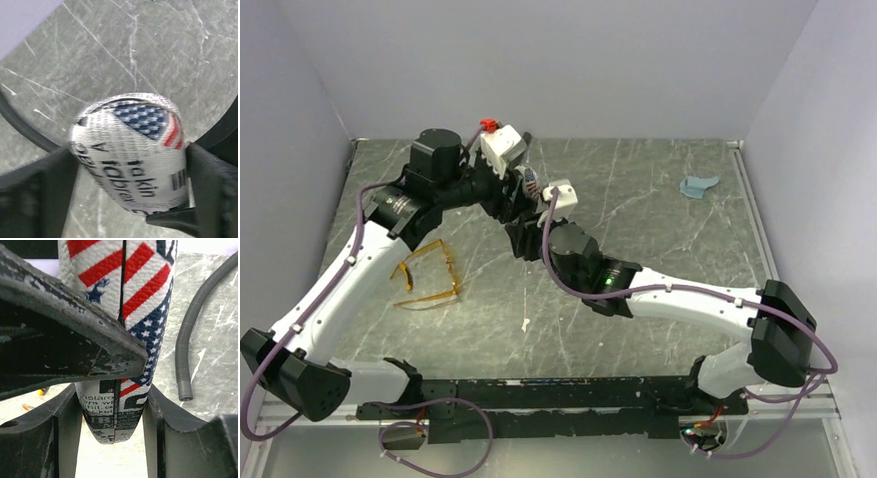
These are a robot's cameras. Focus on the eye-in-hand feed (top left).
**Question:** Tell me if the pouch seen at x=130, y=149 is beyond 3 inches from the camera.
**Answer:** yes

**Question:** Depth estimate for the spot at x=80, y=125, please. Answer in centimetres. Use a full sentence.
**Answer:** From where the picture was taken, the spot at x=80, y=125 is about 11.0 centimetres away.

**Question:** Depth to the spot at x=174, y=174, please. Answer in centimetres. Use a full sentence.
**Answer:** The spot at x=174, y=174 lies at roughly 12.2 centimetres from the camera.

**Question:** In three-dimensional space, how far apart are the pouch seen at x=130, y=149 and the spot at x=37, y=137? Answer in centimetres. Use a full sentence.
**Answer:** In the real scene, the pouch seen at x=130, y=149 and the spot at x=37, y=137 are separated by 40.3 centimetres, point to point.

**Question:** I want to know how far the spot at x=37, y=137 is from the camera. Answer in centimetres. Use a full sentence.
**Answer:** Looking through the camera, the spot at x=37, y=137 is about 46.9 centimetres away.

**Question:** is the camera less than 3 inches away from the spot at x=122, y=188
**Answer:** no

